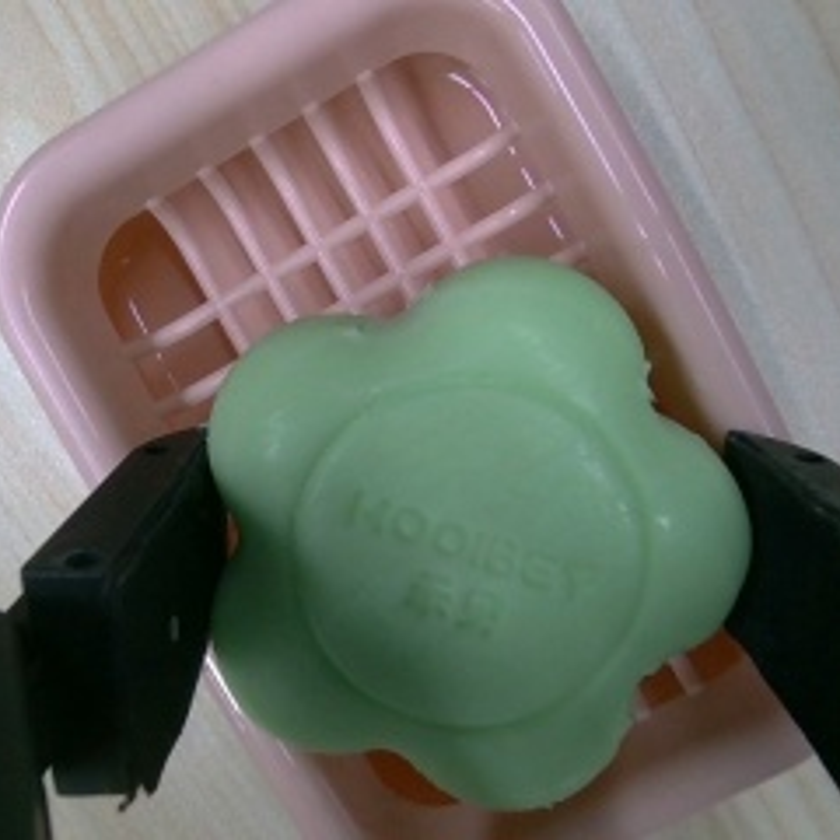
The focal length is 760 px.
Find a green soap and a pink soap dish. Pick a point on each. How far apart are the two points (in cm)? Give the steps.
Green soap: at (495, 551), depth ≈ 6.8 cm
Pink soap dish: at (383, 141), depth ≈ 11.5 cm
Difference in the image plane ≈ 5.5 cm
Depth difference = 11.5 − 6.8 = 4.7 cm
Straight-line distance = √(difference in the image plane² + depth difference²) = √(5.5² + 4.7²) = 7.2 cm
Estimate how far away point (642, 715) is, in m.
0.115
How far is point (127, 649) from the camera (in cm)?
6.3
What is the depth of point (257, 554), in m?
0.073
